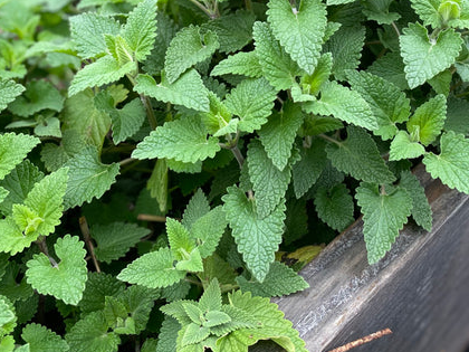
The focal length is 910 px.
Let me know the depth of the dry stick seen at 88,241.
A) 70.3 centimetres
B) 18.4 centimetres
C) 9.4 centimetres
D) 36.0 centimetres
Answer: A) 70.3 centimetres
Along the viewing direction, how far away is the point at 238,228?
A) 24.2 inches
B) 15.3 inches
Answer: A) 24.2 inches
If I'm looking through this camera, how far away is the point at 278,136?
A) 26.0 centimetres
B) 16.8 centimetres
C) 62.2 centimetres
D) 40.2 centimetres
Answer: C) 62.2 centimetres
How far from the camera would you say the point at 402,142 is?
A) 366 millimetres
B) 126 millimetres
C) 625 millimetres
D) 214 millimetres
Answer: C) 625 millimetres
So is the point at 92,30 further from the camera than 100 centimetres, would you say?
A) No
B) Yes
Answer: A) No
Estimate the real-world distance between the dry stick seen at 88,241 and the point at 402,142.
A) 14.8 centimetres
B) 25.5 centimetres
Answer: B) 25.5 centimetres
